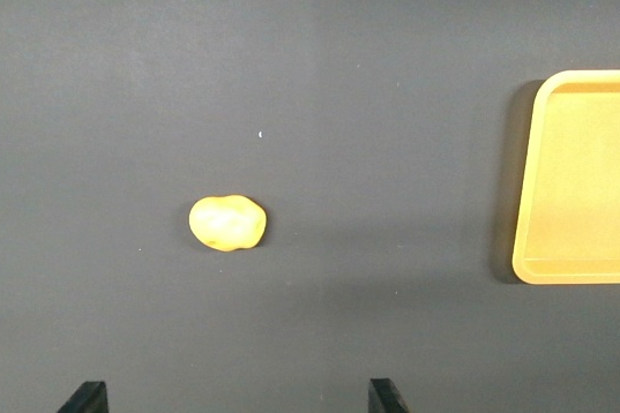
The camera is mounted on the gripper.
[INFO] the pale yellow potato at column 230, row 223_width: 6.6 cm.
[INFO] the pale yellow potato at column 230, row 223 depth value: 53.0 cm.
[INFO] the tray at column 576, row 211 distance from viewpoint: 58.1 cm.
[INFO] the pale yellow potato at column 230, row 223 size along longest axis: 9.2 cm.
